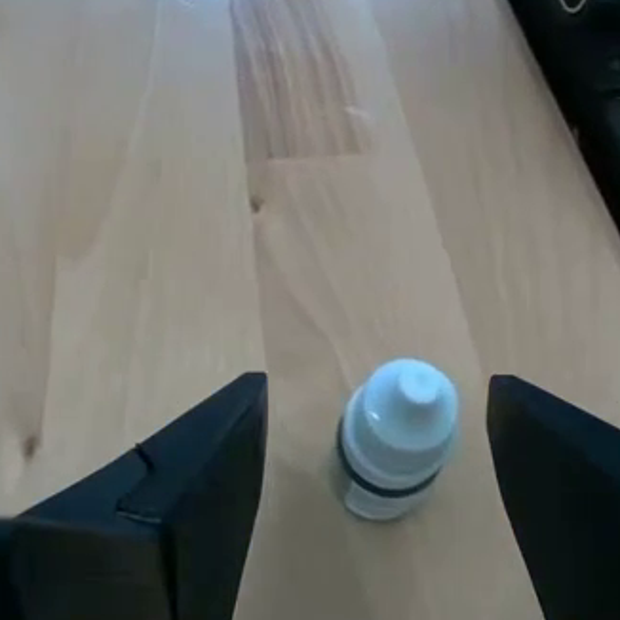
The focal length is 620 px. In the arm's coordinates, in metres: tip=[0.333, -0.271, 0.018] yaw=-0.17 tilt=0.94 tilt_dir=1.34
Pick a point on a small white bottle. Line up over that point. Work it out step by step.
Small white bottle: pixel (398, 444)
Spot straight below the gripper: (376, 401)
Error right in the image ≈ 0.001 m
Error up in the image ≈ -0.012 m
Image right, in the arm's axes = (cos(yaw), sin(yaw)) = (cos(-0.17), sin(-0.17)) = (0.986, -0.169)
Image up, in the arm's axes = (-sin(yaw), cos(yaw)) = (0.169, 0.986)
Move = error right × image right + error up × image up = 0.001 × (0.986, -0.169) + (-0.012) × (0.169, 0.986) = (-0.001, -0.012) m
Target = tip + move = (0.333, -0.271) + (-0.001, -0.012) = (0.332, -0.283) m
Distance to move = √((-0.001)² + (-0.012)²) = 0.012 m
Lined up to begin with (within 0.02 m)? 0.012 < 0.02, so yes
